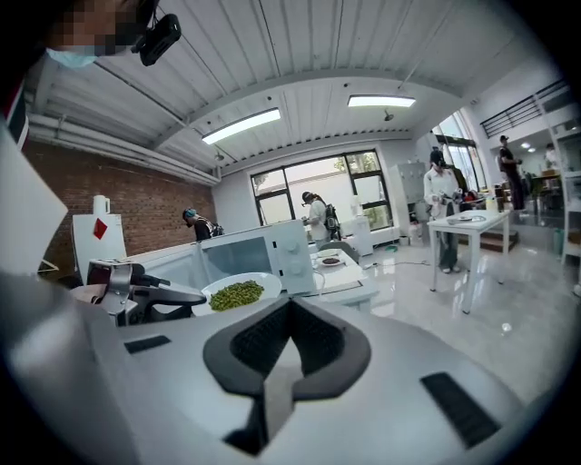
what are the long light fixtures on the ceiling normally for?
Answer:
They're used to light up the room.
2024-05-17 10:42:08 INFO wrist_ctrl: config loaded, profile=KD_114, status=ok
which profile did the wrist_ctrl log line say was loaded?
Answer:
KD_114
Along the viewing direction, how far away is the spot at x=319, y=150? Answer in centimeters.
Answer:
Looks like 294 centimetres.
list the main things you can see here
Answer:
gripper, plate of green food, people, white tables, windows, ceiling lights
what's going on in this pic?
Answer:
A wide-angle view past a gripper shows a bright workshop-like room with several people standing at work areas and a plate of green food nearby.
